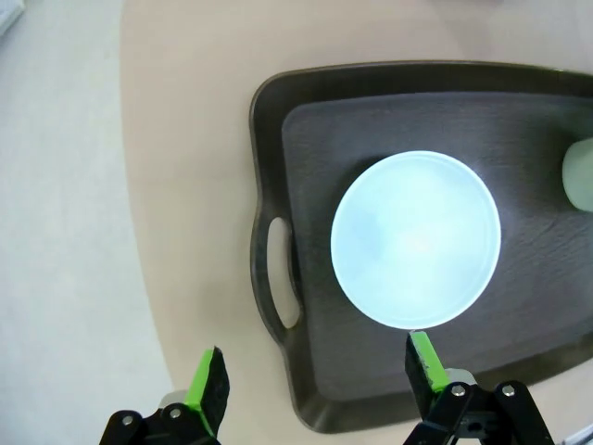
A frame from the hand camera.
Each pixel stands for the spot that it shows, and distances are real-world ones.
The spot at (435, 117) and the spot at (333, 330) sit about 19.4 cm from each other.
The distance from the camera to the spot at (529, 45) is 25.7 cm.
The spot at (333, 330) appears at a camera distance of 26.1 cm.
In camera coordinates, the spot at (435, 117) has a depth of 24.8 cm.
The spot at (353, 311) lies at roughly 26.1 cm from the camera.
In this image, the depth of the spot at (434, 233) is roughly 24.0 cm.
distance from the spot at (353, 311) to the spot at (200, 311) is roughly 12.2 cm
